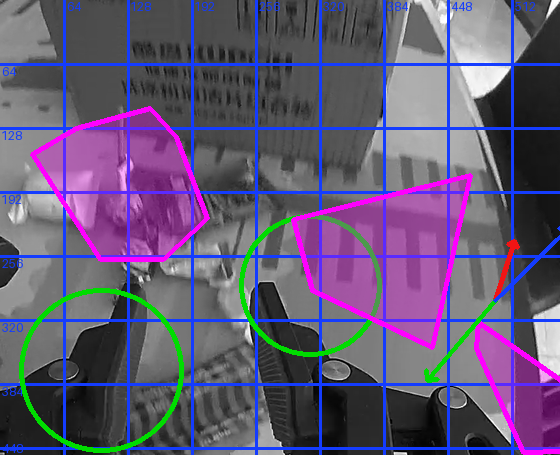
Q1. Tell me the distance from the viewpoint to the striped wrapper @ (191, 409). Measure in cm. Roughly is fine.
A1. 18

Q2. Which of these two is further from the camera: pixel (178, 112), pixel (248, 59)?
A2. pixel (178, 112)

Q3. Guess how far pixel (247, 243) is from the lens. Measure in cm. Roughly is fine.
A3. 25

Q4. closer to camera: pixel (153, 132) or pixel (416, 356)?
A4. pixel (416, 356)

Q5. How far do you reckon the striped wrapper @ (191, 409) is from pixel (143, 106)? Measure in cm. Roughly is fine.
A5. 21

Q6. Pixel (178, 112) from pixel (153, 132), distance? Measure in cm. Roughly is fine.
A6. 3

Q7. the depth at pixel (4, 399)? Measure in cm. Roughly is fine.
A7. 7

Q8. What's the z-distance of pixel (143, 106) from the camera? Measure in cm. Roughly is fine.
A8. 27

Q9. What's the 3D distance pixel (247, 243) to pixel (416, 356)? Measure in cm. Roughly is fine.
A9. 13

